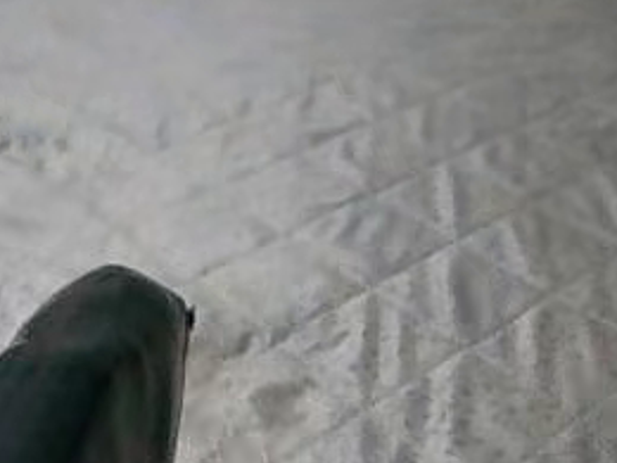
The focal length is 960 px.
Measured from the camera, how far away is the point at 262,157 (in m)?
0.89

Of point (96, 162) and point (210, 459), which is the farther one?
point (96, 162)

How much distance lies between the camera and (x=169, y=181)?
86.1cm

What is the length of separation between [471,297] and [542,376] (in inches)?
3.70

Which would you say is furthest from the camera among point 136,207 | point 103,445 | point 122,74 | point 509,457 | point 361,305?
point 122,74

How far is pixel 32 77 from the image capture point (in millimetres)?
1041

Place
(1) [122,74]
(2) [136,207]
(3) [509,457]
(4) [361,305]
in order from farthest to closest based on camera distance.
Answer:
(1) [122,74], (2) [136,207], (4) [361,305], (3) [509,457]

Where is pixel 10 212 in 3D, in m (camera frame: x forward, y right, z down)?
(0.832, -0.248, -0.015)

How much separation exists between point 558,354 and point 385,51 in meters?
0.50

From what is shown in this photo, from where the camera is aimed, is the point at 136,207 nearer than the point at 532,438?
No

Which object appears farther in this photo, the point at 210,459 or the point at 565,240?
the point at 565,240

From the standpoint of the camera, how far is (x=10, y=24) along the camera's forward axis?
115.1 centimetres

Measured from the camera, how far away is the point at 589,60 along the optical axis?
103.6cm

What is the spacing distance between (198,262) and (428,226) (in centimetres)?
18.8

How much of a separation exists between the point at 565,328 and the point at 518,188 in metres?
0.18

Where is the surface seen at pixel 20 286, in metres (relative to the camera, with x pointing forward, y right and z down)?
(0.748, -0.217, 0.042)

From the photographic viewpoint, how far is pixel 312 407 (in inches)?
24.77

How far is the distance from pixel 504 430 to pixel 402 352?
9.6cm

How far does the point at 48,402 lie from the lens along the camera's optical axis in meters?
0.07

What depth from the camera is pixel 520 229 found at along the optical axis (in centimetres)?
78.4

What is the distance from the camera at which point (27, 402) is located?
0.237 feet

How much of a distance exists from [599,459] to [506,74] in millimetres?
525

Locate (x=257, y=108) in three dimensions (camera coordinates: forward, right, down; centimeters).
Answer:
(96.5, -4.9, -12.1)
